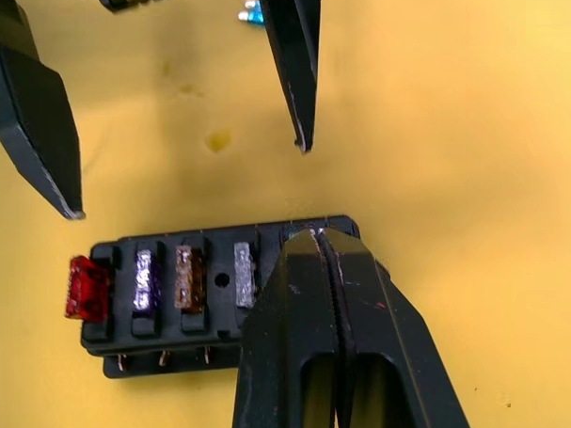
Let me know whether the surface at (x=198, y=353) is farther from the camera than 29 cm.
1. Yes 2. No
2.

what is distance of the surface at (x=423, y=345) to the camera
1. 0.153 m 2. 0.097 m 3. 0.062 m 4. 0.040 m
3.

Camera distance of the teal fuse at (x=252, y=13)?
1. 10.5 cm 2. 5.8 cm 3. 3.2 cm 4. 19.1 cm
4.

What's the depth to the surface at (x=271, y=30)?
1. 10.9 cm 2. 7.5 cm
1.

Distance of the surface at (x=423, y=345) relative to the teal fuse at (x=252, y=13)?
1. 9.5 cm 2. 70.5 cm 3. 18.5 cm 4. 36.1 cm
3.

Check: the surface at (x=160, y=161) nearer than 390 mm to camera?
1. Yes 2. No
1.

